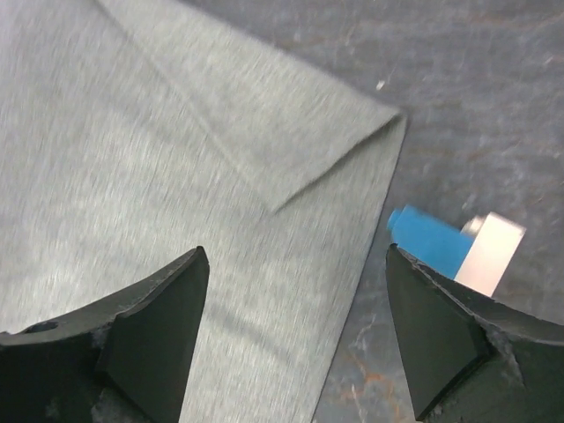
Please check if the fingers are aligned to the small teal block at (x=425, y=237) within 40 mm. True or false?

False

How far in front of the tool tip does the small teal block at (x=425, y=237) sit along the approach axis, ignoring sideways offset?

I'd say 34 mm.

